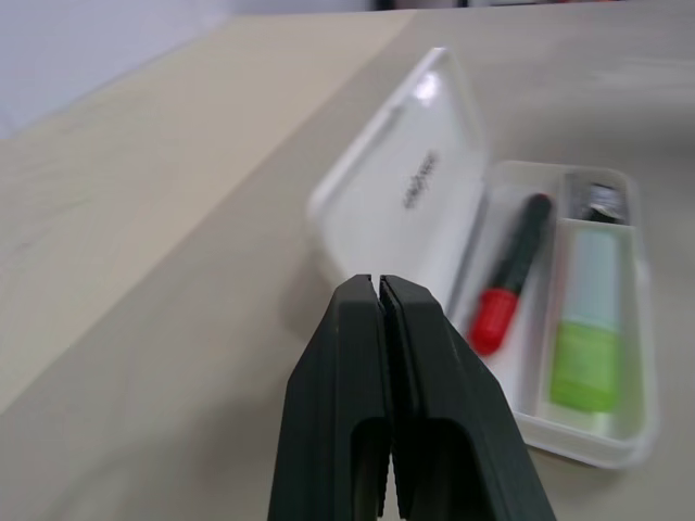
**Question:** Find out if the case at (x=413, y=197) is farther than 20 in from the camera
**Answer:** No

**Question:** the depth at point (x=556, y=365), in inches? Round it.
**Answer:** ~7 in

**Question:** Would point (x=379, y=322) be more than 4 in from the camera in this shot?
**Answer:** No

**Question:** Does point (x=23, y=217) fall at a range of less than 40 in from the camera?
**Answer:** Yes

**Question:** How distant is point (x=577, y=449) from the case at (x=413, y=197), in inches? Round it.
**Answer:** ~5 in

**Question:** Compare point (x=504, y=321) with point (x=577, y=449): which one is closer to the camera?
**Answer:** Point (x=577, y=449)

